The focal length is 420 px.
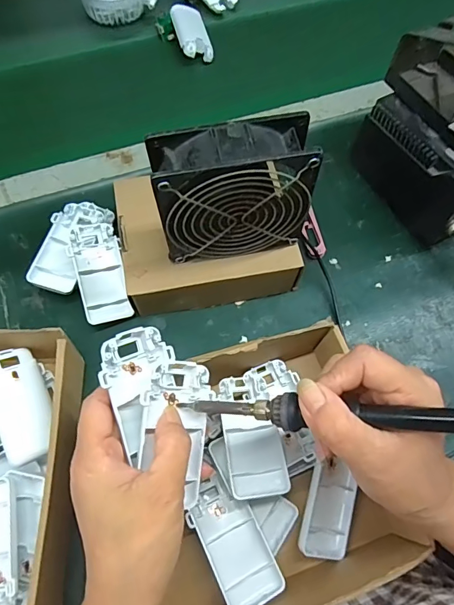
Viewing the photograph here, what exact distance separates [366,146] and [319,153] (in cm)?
21.1

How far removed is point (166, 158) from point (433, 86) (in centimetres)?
31.1

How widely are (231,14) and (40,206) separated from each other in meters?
0.40

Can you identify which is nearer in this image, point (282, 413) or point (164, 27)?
point (282, 413)

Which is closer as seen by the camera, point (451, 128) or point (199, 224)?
point (199, 224)

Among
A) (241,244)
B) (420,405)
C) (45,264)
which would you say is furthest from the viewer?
(45,264)

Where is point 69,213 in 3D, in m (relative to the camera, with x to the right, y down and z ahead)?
(-0.162, -0.091, 0.434)

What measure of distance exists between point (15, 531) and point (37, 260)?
0.23 meters

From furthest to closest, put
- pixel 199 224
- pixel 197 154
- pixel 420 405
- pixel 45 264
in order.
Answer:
1. pixel 45 264
2. pixel 199 224
3. pixel 197 154
4. pixel 420 405

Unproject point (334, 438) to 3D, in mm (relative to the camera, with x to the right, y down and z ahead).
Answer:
(57, 72, 226)

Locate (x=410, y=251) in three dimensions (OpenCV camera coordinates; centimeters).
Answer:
(20.0, -5.5, 46.0)

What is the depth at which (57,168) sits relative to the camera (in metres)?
0.48

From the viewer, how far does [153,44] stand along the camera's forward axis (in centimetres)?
58.5

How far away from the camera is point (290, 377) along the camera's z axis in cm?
38.5

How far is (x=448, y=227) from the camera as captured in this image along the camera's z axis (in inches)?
17.01

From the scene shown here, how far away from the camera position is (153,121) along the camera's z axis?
62.6 cm

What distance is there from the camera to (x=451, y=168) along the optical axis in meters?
0.39

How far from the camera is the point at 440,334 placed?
0.42 metres

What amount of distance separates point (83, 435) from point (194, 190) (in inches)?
6.97

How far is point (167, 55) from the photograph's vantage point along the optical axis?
59.5cm

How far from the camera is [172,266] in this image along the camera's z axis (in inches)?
15.26

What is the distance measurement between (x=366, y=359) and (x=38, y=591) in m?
0.26

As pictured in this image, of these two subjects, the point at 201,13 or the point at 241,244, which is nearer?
the point at 241,244
